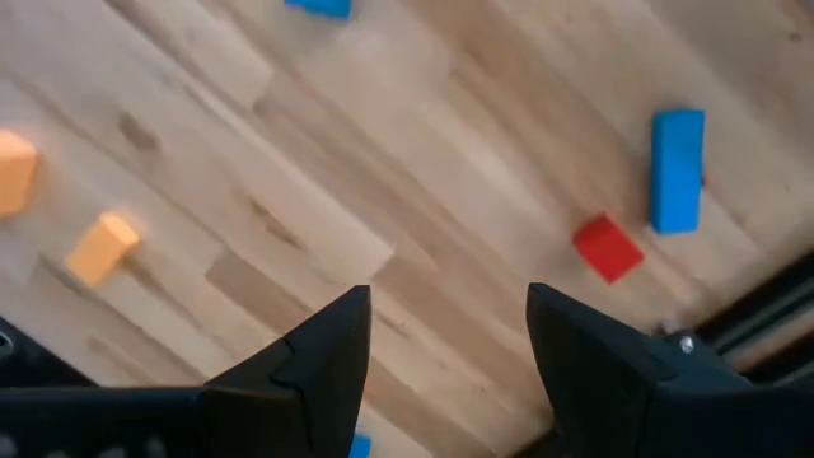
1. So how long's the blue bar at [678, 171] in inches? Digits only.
3.1
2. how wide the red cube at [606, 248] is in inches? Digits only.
1.7
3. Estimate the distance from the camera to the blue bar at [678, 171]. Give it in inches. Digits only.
10.2
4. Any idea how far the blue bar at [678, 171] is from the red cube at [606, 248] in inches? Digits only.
2.6
